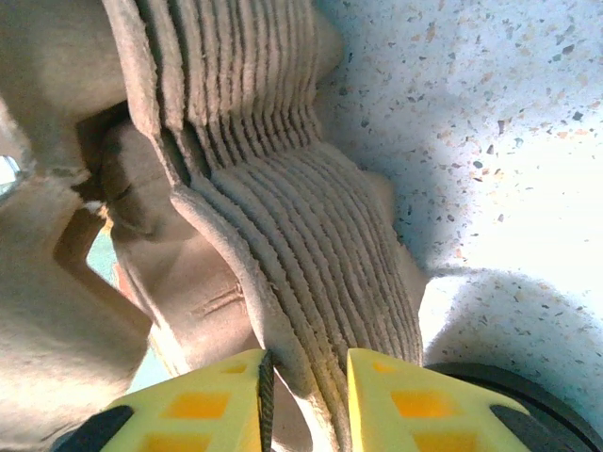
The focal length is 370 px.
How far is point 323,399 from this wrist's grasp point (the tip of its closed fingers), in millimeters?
13

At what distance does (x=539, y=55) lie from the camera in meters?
0.116

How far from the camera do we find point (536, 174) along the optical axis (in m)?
0.127

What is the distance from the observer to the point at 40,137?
0.094 meters

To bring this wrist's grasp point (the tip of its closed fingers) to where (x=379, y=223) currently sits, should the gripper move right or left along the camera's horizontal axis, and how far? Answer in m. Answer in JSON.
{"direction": "right", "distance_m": 0.025}

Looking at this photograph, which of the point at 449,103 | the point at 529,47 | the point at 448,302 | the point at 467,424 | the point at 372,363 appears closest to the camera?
the point at 467,424

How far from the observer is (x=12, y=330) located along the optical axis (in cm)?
8.2

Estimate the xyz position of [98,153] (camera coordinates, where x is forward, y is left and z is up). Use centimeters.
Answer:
(11.4, 6.4, 2.4)

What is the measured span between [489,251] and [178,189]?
0.120 meters

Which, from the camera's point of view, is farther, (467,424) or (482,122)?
(482,122)

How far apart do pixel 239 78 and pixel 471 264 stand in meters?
0.116

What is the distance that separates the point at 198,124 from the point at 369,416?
0.083 meters

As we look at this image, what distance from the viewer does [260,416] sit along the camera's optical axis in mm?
74

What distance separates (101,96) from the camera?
10.1 centimetres

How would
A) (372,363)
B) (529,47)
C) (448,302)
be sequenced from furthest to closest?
(448,302) → (529,47) → (372,363)

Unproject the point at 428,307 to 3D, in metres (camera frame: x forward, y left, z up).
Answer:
(0.174, -0.059, -0.037)

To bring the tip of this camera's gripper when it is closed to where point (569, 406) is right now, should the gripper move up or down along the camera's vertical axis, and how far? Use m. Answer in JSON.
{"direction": "down", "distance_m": 0.036}

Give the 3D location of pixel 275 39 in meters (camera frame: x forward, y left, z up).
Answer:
(0.111, 0.008, 0.058)

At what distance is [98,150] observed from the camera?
114 millimetres

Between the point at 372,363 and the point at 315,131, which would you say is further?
the point at 315,131

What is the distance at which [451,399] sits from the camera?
0.065 m

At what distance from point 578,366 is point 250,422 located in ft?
0.457

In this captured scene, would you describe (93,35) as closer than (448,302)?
Yes

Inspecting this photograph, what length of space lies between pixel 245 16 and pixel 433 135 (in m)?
0.083

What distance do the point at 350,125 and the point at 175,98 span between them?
93 millimetres

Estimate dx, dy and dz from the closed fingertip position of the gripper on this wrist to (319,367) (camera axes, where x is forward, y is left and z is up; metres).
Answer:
(0.005, -0.003, -0.002)

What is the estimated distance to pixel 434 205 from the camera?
0.155m
